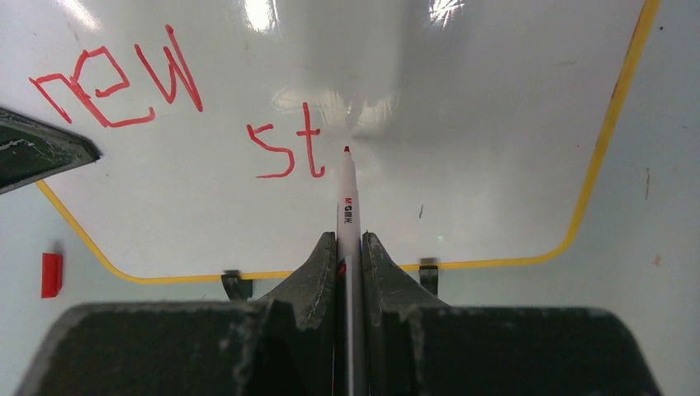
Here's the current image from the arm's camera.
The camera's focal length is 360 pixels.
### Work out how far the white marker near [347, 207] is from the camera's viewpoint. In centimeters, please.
15.0

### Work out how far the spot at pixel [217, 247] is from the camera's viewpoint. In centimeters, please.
25.9

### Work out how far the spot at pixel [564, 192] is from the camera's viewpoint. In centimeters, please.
22.5

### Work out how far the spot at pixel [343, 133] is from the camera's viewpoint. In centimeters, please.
20.1

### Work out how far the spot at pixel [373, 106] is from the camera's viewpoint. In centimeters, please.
19.1

